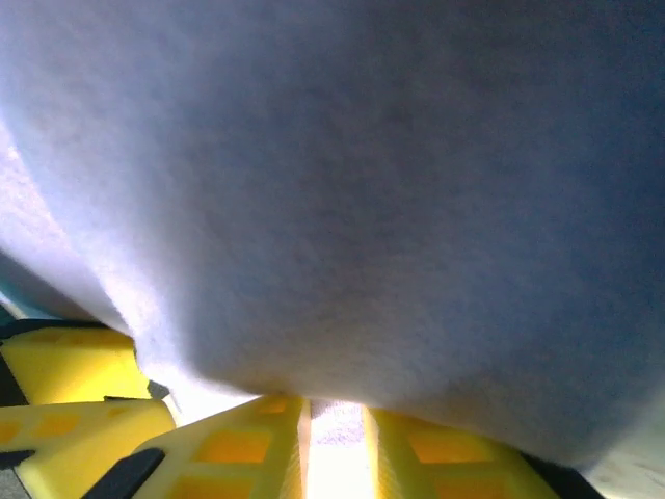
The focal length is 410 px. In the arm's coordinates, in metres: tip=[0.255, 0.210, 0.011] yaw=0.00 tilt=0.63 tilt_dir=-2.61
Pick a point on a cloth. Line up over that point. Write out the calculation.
Cloth: pixel (343, 208)
Spot straight below the gripper: (343, 399)
Error right in the picture ≈ -0.003 m
Error up in the picture ≈ 0.051 m
Picture right, in the arm's axes = (cos(yaw), sin(yaw)) = (cos(0.00), sin(0.00)) = (1.000, 0.000)
Picture up, in the arm's axes = (-sin(yaw), cos(yaw)) = (0.000, 1.000)
Move = error right × picture right + error up × picture up = -0.003 × (1.000, 0.000) + 0.051 × (0.000, 1.000) = (-0.003, 0.051) m
Goal = tip + move = (0.255, 0.210) + (-0.003, 0.051) = (0.252, 0.261) m
Distance to move = √((-0.003)² + 0.051²) = 0.051 m
Lined up already (within 0.02 m)? 0.051 ≥ 0.02, so no
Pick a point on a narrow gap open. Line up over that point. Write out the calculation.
Narrow gap open: pixel (335, 421)
Spot straight below the gripper: (343, 399)
Error right in the picture ≈ -0.002 m
Error up in the picture ≈ -0.011 m
Picture right, in the arm's axes = (cos(yaw), sin(yaw)) = (cos(0.00), sin(0.00)) = (1.000, 0.000)
Picture up, in the arm's axes = (-sin(yaw), cos(yaw)) = (0.000, 1.000)
Move = error right × picture right + error up × picture up = -0.002 × (1.000, 0.000) + (-0.011) × (0.000, 1.000) = (-0.002, -0.011) m
Goal = tip + move = (0.255, 0.210) + (-0.002, -0.011) = (0.253, 0.199) m
Distance to move = √((-0.002)² + (-0.011)²) = 0.011 m
Lined up already (within 0.02 m)? 0.011 < 0.02, so yes
